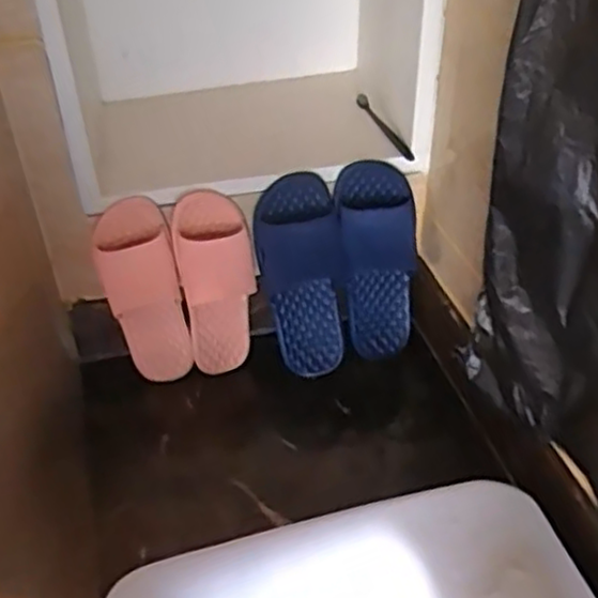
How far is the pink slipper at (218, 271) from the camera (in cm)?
100.7
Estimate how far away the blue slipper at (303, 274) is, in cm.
99.2
